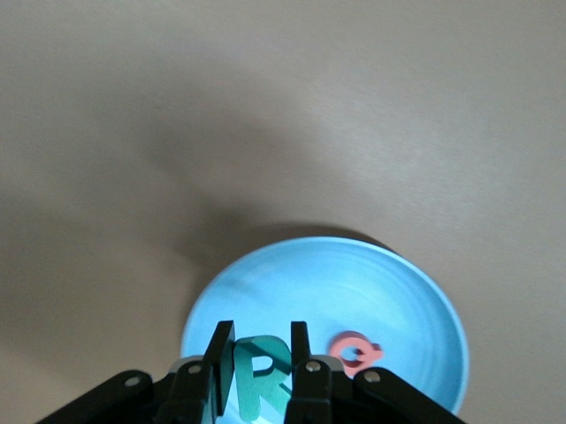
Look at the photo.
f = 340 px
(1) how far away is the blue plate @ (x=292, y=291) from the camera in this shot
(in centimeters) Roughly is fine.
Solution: 24 cm
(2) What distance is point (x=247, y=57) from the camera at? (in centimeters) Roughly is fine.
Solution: 22 cm
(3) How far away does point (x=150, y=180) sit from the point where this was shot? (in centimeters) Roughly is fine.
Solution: 24 cm
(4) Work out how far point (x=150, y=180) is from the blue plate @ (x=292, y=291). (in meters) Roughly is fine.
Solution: 0.13 m
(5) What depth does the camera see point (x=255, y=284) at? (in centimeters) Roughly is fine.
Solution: 24 cm
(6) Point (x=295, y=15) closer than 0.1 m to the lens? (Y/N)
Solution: N
